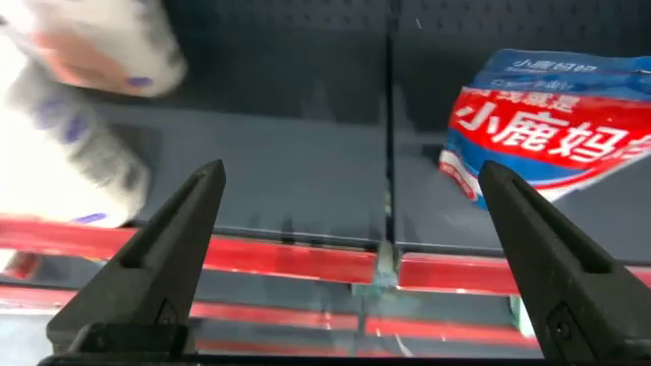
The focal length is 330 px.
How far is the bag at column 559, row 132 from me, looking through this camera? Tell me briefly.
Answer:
21.1 centimeters or so.
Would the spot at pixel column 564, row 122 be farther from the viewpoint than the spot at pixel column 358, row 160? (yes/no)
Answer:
No.
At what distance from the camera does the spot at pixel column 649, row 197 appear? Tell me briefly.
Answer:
I'd say 29.8 centimeters.
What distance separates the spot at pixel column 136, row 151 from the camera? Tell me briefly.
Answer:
Looks like 33.2 centimeters.
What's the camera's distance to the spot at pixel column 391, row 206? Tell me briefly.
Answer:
Maybe 30.2 centimeters.
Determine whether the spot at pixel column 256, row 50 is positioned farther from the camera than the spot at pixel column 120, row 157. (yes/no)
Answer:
Yes.
